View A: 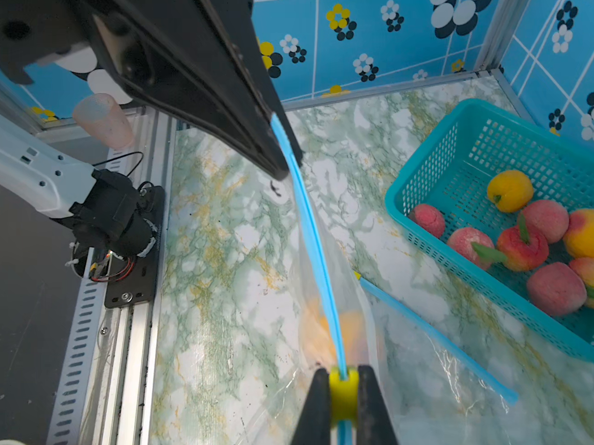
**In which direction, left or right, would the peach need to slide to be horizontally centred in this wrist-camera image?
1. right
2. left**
2

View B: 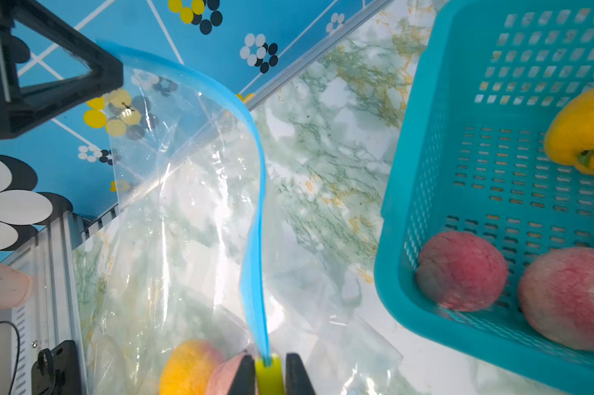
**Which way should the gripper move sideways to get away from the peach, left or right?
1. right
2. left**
1

